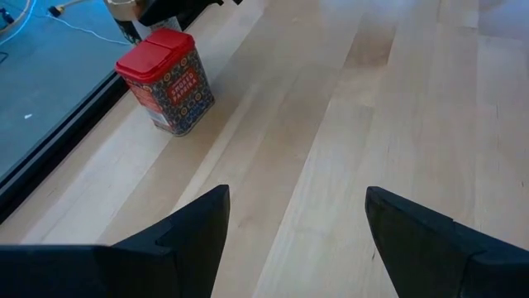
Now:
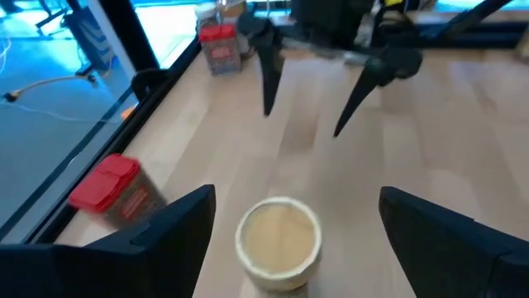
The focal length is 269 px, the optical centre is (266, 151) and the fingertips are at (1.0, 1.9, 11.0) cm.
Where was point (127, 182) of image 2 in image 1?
[178, 57]
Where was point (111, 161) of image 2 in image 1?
[163, 34]
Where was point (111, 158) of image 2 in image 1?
[163, 32]
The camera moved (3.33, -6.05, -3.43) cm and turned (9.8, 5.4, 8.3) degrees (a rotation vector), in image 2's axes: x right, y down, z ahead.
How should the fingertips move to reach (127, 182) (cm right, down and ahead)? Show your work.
In image 1: (178, 57)
Lens distortion: small
With the camera's turn undone = (178, 57) rotated by (-9.8, -5.4, -8.3) degrees = (144, 119)
Disparity in y = 119 − 182 = -63 px
Pixels from centre = 119 − 151 = -32 px
Depth = (focal length × move down − pixels from centre × move ahead) ÷ disparity = (269 × (-6.05) − (-32) × (-3.43)) ÷ (-63) = (-1627.45 − 109.76) ÷ (-63) = -1737.21 ÷ (-63) = 27.6 cm
Right of the camera = (x − centre x) × depth ÷ focal length = (127 − 266) × 27.6 ÷ 269 = -14.3 cm
Down from the camera = (y − centre y) × depth ÷ focal length = (182 − 151) × 27.6 ÷ 269 = 3.2 cm
From the fingertips = (right, down, depth) − fingertips = (-14.3, 3.2, 27.6) − (1.0, 1.9, 11.0) = (-15.3, 1.3, 16.6) cm
Would closing now pinch that exact spot? no
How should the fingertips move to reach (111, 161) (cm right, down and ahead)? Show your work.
In image 1: (163, 34)
Lens distortion: small
With the camera's turn undone = (163, 34) rotated by (-9.8, -5.4, -8.3) degrees = (127, 99)
Disparity in y = 99 − 161 = -62 px
Pixels from centre = 99 − 151 = -52 px
Depth = (focal length × move down − pixels from centre × move ahead) ÷ disparity = (269 × (-6.05) − (-52) × (-3.43)) ÷ (-62) = (-1627.45 − 178.36) ÷ (-62) = -1805.81 ÷ (-62) = 29.1 cm
Right of the camera ≈ -16.9 cm
Down from the camera ≈ 1.1 cm
From the fingertips = (right, down, depth) − fingertips = (-16.9, 1.1, 29.1) − (1.0, 1.9, 11.0) = (-17.9, -0.8, 18.1) cm
Would closing now pinch that exact spot? no
